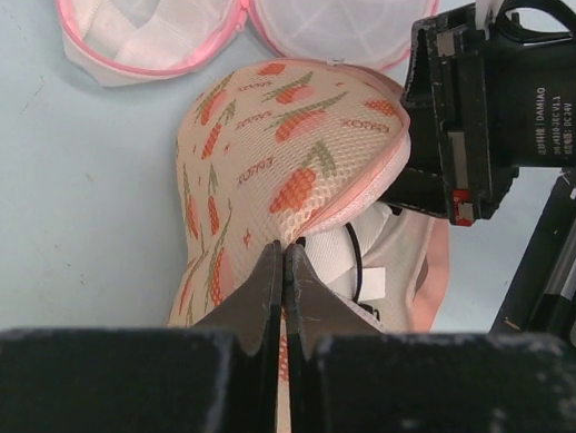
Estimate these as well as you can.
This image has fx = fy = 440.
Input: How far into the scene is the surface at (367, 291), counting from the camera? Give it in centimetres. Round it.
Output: approximately 33 centimeters
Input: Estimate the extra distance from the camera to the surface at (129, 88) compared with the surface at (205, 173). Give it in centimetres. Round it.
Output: approximately 8 centimeters
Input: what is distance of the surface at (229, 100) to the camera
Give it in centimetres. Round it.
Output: approximately 27 centimeters
